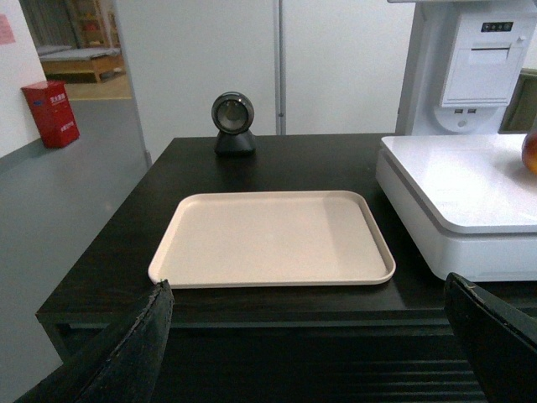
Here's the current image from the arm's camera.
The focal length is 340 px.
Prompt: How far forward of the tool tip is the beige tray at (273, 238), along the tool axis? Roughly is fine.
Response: 32cm

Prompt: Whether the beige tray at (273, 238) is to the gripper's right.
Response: No

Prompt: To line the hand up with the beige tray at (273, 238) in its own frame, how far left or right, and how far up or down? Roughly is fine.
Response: 1cm to the left / 21cm down

